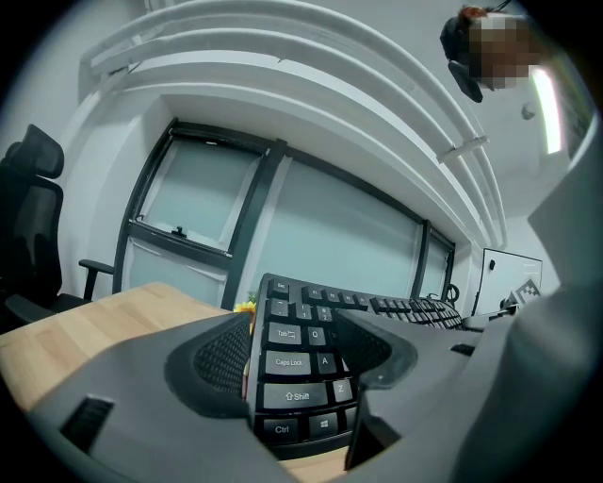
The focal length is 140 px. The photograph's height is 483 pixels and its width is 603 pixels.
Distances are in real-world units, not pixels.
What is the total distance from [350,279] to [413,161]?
1037 millimetres

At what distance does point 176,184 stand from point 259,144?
0.630 metres

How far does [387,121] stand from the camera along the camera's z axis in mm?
641

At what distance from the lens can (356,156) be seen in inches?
31.54

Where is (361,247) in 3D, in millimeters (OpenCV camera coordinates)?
(486, 54, 1080)

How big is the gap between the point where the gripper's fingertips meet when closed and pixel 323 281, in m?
0.933

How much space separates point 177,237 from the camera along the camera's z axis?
0.725m

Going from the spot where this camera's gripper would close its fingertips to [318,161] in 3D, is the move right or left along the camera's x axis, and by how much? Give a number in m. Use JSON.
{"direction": "right", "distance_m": 0.128}

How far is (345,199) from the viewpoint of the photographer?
1.057 meters

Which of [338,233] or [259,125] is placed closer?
[259,125]

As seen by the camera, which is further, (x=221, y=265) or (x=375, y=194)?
(x=375, y=194)

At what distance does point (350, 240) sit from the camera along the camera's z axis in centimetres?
105.8

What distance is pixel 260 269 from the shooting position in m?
0.901

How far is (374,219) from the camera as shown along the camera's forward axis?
1.120 metres

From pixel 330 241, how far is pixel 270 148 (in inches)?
30.13

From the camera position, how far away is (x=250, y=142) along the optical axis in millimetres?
814

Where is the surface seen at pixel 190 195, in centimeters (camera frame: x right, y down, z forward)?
(-72.2, -29.8, 78.0)

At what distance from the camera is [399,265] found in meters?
1.183

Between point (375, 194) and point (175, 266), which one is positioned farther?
point (375, 194)

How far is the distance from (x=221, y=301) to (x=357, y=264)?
99.0 cm

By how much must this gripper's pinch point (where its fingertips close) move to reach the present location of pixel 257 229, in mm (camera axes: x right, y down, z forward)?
(-283, -125, 783)

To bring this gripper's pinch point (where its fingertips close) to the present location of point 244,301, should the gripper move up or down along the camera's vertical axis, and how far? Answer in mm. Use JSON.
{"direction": "down", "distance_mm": 349}

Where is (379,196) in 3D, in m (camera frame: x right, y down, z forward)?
(0.679, -0.381, 1.104)

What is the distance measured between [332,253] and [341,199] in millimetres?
420

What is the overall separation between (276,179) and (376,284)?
1157 mm
